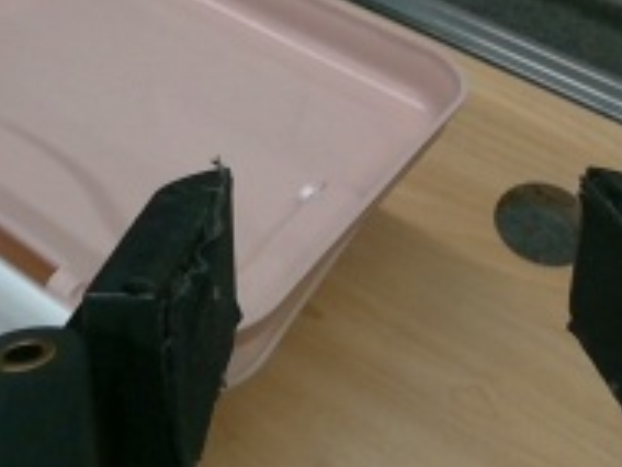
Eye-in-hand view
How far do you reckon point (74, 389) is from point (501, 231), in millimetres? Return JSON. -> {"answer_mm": 305}
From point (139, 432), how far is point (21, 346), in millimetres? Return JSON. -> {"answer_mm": 15}
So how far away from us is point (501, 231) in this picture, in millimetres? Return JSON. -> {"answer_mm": 346}
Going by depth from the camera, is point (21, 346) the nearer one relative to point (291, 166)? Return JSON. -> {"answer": true}
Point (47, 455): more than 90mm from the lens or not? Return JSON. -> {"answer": false}
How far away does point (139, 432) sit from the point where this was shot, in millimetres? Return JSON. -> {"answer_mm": 75}
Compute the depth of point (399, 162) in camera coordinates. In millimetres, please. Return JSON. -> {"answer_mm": 233}
